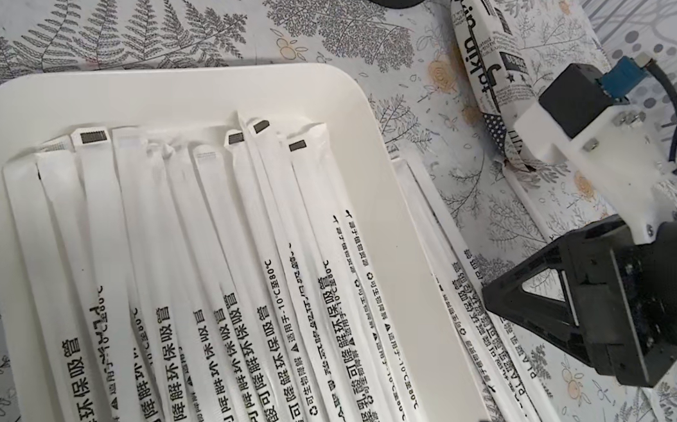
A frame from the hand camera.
Question: What's the camera depth reading for pixel (658, 252) (millimetres)?
Answer: 212 mm

Question: Taking depth into account, what's the distance between pixel (324, 220) and pixel (360, 245) (millimetres)?
Answer: 27 mm

Question: Find the distance between pixel (57, 317) and the camera. [millimetres]
Answer: 171 mm

Question: Pick the nearer of pixel (527, 188) and pixel (324, 220).
Answer: Pixel (324, 220)

